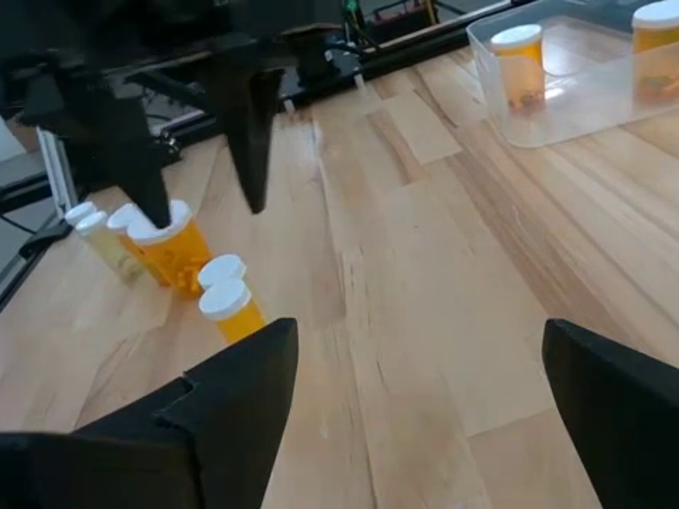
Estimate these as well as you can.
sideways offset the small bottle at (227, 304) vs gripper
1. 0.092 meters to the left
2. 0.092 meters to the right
1
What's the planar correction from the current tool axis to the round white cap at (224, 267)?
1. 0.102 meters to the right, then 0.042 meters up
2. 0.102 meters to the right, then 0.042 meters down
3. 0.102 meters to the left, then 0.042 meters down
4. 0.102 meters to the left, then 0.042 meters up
3
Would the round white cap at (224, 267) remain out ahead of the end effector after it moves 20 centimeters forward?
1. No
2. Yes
1
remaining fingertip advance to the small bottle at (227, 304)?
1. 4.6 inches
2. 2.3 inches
1
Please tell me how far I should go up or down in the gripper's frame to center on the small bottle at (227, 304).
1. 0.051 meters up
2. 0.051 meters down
2
